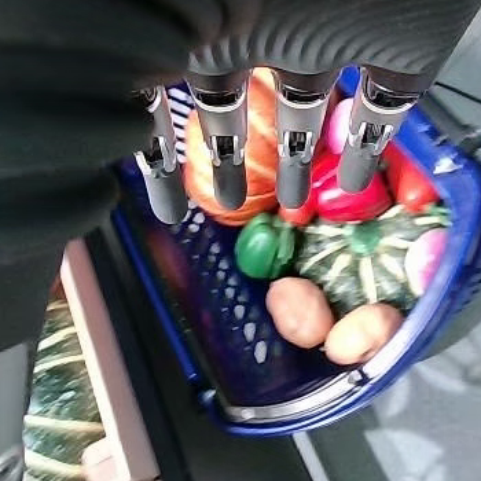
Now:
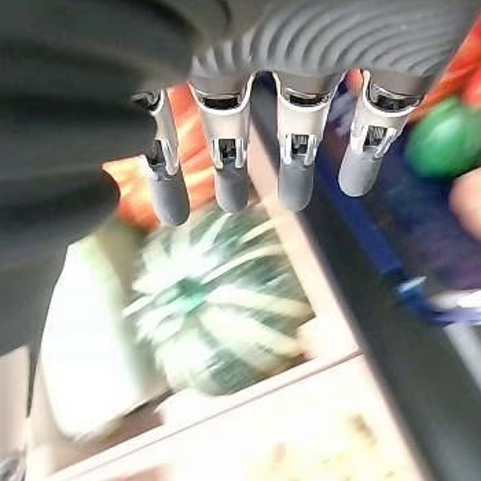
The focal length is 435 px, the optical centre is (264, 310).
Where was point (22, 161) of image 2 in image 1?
on the gripper
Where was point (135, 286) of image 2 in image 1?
out of view
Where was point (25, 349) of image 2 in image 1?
on the gripper
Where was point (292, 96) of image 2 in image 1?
on the gripper
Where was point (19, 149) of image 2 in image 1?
on the gripper
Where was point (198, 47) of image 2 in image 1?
on the gripper
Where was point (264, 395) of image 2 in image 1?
out of view
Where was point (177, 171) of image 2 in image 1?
on the gripper
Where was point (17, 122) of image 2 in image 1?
on the gripper
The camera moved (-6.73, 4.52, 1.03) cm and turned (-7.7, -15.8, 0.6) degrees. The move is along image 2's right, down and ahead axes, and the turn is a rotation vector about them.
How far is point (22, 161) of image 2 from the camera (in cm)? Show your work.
In image 1: it moves with the camera, so can't triangulate
Depth by eye ≈ 4.5 cm
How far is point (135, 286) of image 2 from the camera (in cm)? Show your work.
In image 1: out of view, so can't triangulate
Depth by eye ≈ 45.7 cm
